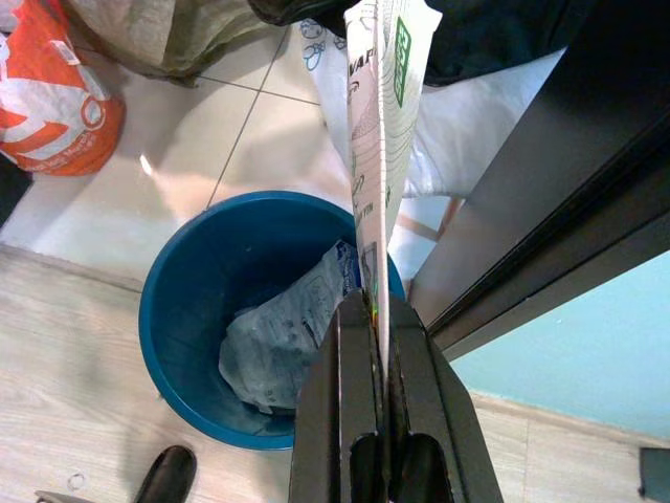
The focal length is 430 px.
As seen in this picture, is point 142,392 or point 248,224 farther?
point 142,392

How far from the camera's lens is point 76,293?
76.9 cm

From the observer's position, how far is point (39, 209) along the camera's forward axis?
2.736 ft

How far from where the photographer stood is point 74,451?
2.185 feet

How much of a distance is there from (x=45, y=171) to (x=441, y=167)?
76.1 centimetres

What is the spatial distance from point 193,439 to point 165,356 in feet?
0.925

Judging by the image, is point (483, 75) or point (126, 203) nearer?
point (483, 75)

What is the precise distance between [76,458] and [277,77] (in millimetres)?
852

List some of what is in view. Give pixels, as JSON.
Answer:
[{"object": "white-and-green wrapper", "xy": [380, 126]}, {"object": "blue bin", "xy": [188, 313]}]

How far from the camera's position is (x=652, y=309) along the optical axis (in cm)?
26.9

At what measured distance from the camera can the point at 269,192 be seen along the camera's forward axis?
53.3cm

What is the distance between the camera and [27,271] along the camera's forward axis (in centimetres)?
78.1

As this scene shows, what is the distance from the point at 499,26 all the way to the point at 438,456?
0.467 metres

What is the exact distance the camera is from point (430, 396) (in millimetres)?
71

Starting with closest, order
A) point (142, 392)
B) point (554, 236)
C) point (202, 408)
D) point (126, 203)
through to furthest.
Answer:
point (554, 236), point (202, 408), point (142, 392), point (126, 203)

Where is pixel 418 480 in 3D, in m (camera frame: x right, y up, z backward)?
(0.014, -0.038, -0.070)

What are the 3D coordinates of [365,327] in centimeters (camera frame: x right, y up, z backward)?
(0.6, -1.6, -8.4)

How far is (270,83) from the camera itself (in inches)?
39.18
